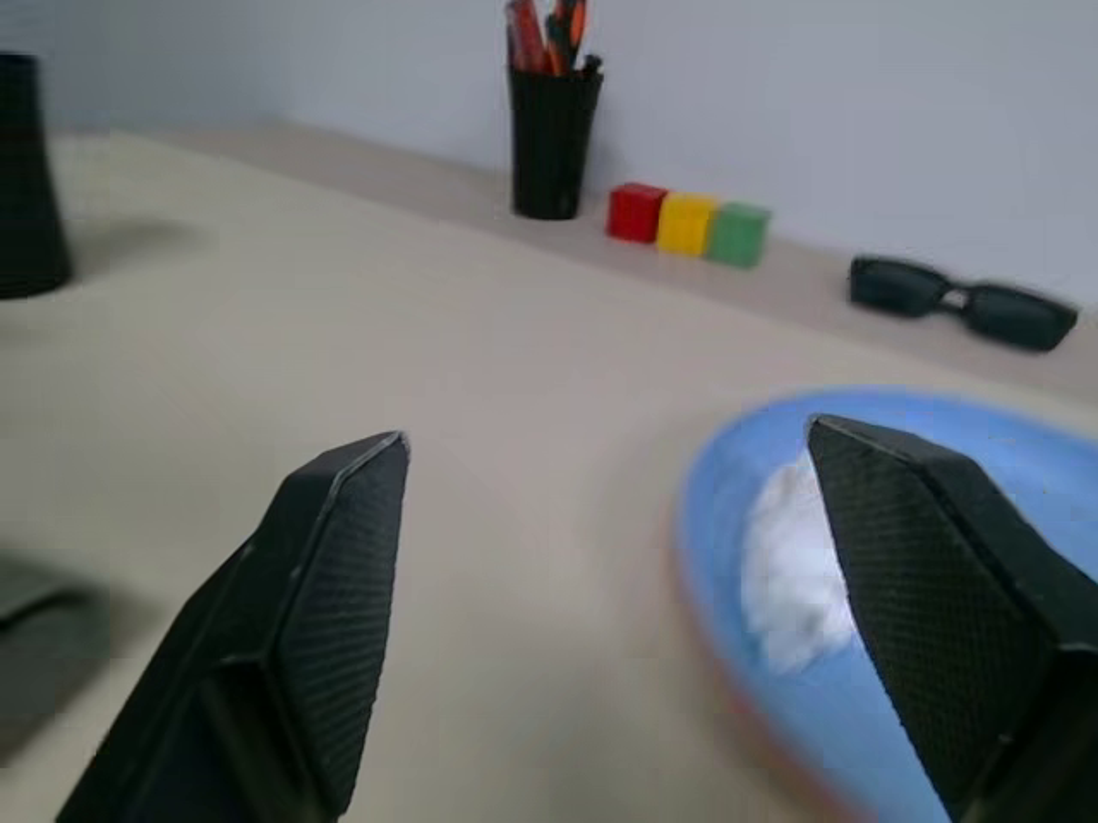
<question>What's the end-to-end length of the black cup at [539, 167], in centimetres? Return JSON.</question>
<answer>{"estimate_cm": 11.6}</answer>
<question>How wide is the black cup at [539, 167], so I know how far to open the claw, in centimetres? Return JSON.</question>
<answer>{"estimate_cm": 6.4}</answer>
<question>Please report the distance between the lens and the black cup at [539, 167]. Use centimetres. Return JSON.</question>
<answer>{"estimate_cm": 58.7}</answer>
